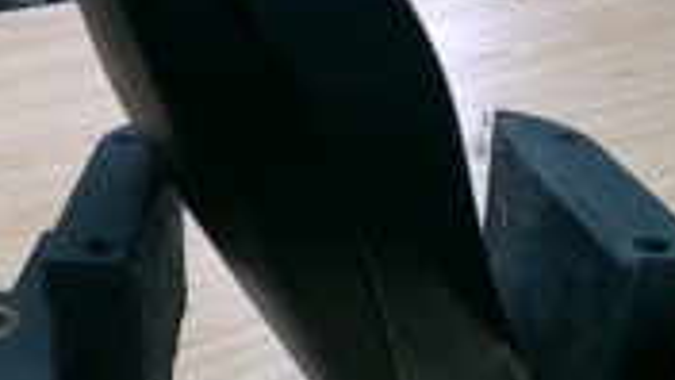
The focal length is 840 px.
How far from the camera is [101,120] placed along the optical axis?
17.24 inches

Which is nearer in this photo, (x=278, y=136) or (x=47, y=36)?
(x=278, y=136)

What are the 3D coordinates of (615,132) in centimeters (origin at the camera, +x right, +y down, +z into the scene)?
(14.7, -3.2, 46.2)

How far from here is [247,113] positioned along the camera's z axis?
0.071 metres

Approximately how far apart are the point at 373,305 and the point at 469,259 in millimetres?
10

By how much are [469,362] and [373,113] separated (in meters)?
0.030

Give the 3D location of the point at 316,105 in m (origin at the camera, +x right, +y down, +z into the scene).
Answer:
(-0.002, -0.007, 0.070)

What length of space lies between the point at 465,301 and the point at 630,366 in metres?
0.015

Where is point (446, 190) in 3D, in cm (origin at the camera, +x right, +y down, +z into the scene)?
(1.0, 0.0, 7.7)

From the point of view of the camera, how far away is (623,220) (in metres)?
0.080

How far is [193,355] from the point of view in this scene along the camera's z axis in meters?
0.309

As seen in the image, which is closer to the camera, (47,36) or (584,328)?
(584,328)

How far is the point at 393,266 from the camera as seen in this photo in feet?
0.254

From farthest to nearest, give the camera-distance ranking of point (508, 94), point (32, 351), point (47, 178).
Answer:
point (508, 94)
point (47, 178)
point (32, 351)

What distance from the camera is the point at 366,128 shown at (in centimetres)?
7.2

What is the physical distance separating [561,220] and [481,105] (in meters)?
0.400

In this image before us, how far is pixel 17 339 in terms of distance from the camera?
0.066 m

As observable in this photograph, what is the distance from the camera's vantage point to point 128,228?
7.7 centimetres

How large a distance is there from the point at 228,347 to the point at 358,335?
0.241 m

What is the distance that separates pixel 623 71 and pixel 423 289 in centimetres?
48.0

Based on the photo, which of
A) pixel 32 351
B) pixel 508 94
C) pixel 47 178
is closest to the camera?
pixel 32 351

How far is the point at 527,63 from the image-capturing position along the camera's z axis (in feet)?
1.714
